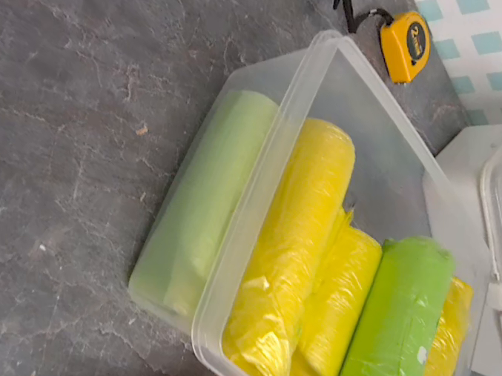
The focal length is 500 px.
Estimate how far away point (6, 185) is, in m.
0.262
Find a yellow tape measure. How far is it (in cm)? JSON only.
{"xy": [403, 30], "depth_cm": 47.9}
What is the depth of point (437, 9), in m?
0.585
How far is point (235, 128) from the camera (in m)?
0.307
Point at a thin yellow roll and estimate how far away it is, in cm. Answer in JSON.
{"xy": [304, 216], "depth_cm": 27.5}
